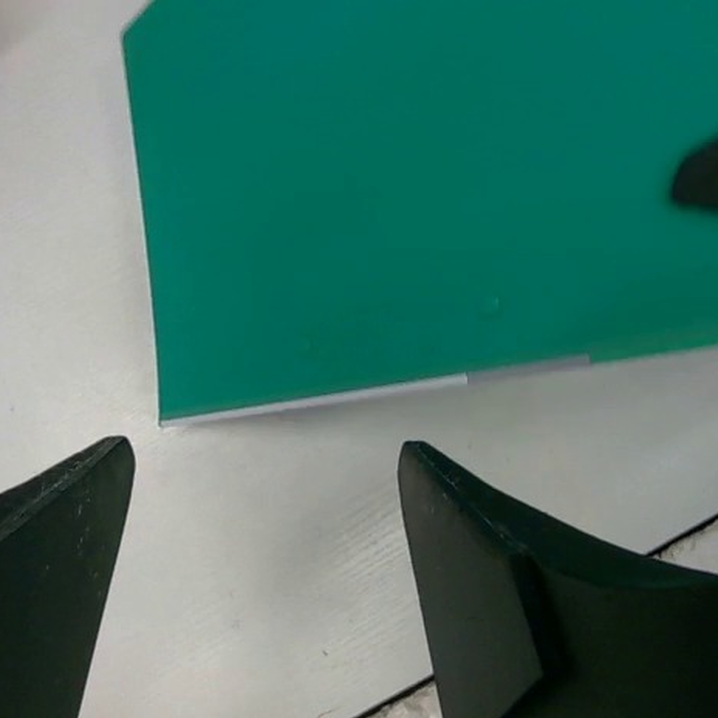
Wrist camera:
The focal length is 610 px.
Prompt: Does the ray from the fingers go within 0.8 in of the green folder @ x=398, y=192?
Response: No

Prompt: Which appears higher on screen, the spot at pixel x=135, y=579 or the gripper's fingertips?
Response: The gripper's fingertips are higher in the frame.

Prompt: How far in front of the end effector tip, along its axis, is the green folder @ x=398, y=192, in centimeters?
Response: 11.7 cm in the pointing direction.

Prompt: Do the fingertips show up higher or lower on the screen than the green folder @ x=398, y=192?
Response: In the picture, the fingertips appear lower than the green folder @ x=398, y=192.

